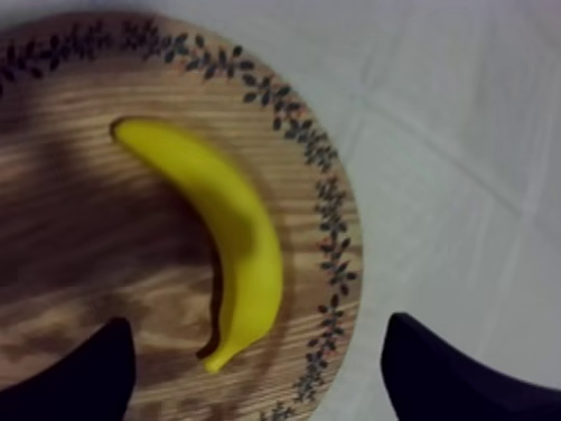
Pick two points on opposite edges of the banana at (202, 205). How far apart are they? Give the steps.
True size ≈ 13.7 cm
Edges: (170, 124), (256, 339)
Size in the image = √((256 - 170)² + (339 - 124)²) = 232 px
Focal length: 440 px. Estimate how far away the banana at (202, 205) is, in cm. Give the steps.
Distance = focal length · true size / size in the image = 440 · 13.7 / 232 = 26.0 cm
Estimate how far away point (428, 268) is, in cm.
32.9
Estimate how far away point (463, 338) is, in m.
0.353
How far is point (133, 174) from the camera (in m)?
0.242
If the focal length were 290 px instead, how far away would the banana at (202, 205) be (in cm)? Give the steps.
Distance = focal length · true size / size in the image = 290 · 13.7 / 232 = 17.1 cm
